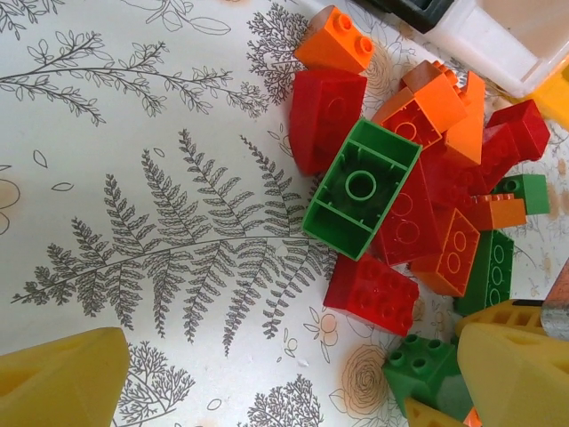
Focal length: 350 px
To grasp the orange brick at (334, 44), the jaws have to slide right.
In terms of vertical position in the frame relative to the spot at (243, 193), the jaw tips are further down.
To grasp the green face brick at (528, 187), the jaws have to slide right.
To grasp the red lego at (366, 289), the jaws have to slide right.
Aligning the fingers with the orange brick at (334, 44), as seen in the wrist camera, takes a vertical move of 3 in up.
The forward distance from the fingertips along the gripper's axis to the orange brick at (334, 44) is 5 in.
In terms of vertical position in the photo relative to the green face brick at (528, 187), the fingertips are further down.
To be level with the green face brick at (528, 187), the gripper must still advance 7 in.
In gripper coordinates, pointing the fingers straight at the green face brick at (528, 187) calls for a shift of 7 in right and 1 in down.
